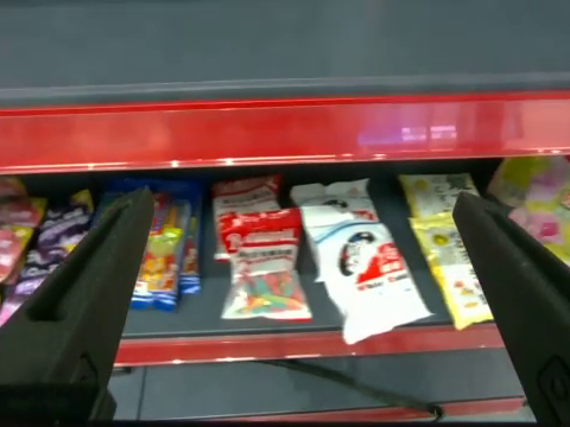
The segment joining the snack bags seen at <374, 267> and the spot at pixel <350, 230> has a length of 2.3 in.
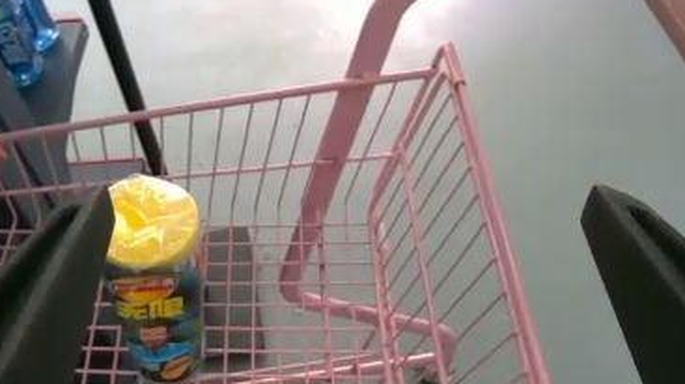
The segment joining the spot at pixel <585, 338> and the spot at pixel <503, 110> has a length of 25.2 in.
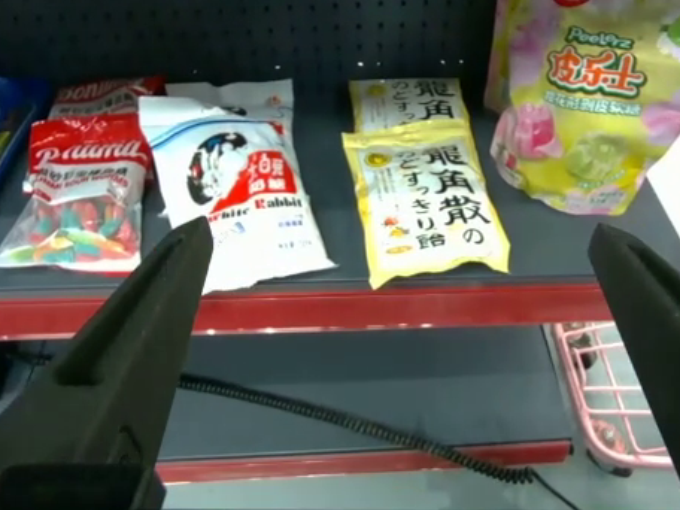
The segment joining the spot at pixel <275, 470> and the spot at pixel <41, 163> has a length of 18.8 in.
